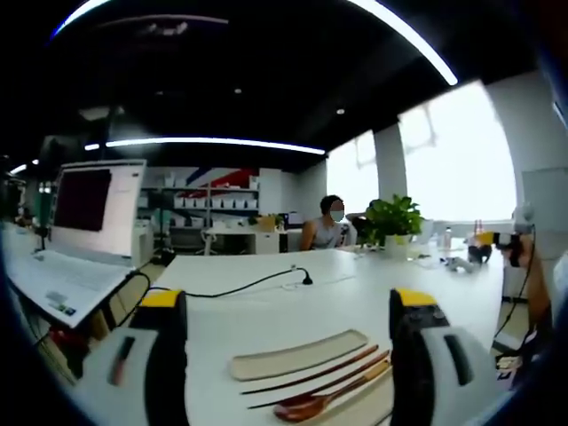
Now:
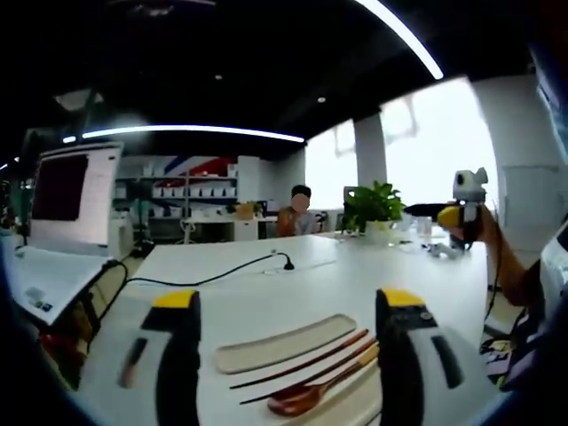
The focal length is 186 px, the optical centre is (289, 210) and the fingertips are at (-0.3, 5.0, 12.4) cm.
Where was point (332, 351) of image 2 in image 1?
[341, 364]
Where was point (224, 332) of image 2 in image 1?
[241, 343]
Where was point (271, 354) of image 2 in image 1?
[282, 365]
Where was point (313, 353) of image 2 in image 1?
[323, 366]
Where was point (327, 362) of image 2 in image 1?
[336, 375]
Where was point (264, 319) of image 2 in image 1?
[279, 332]
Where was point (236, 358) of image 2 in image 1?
[249, 367]
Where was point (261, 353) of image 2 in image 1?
[273, 364]
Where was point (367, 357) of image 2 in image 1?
[375, 371]
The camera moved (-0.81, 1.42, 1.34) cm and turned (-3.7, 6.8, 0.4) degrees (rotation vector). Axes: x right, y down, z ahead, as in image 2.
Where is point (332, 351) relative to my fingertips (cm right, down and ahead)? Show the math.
Match in image 1: (341, 364)
Lens distortion: too large to triangulate
Depth by eye ≈ 21.6 cm
Right of the camera ≈ 6.5 cm
Down from the camera ≈ 21.2 cm
Offset = (right, down, depth) − fingertips = (6.5, 21.2, 21.6) − (-0.3, 5.0, 12.4) = (6.8, 16.2, 9.2) cm
If I closed now, would that point be between the fingertips? no
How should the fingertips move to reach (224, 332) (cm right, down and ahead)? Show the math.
Match in image 1: (241, 343)
Lens distortion: too large to triangulate
Depth by eye ≈ 25.8 cm
Right of the camera ≈ -11.2 cm
Down from the camera ≈ 21.1 cm
Offset = (right, down, depth) − fingertips = (-11.2, 21.1, 25.8) − (-0.3, 5.0, 12.4) = (-10.9, 16.1, 13.4) cm
If I closed now, would that point be between the fingertips? no
